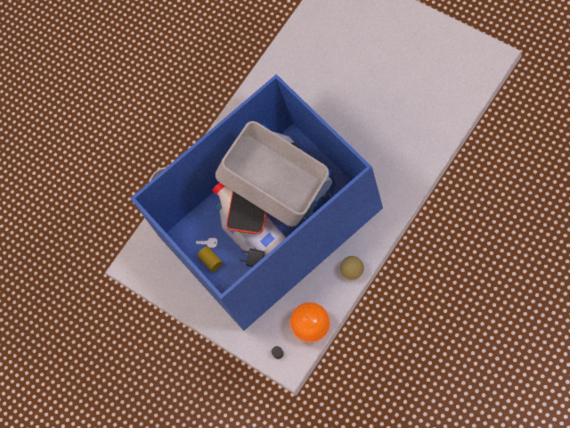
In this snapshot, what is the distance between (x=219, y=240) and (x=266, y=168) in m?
0.26

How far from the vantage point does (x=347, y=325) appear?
136.68 inches

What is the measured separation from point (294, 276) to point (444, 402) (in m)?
0.91

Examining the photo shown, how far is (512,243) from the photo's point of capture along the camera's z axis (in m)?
3.48

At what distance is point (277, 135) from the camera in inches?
104.00

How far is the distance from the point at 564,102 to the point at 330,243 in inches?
49.68

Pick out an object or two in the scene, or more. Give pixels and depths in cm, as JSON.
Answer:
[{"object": "plug", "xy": [253, 257], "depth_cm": 258.0}, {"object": "cylinder", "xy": [209, 259], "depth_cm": 268.7}]

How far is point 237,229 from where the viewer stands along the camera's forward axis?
2.56 meters

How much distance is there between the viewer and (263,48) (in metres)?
3.85

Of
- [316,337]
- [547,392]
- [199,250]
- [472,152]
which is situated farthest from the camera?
[472,152]

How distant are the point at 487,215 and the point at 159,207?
3.936 ft

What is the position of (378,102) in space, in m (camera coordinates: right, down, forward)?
(0.208, -0.248, 2.796)

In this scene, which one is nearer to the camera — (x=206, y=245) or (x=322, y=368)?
(x=206, y=245)

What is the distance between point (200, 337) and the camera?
11.594ft

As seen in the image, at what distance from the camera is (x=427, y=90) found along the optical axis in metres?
2.79

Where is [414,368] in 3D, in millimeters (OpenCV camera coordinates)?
(352, 419, 3394)

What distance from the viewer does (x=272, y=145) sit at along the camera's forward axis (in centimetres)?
257.2

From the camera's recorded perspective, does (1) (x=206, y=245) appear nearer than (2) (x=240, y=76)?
Yes
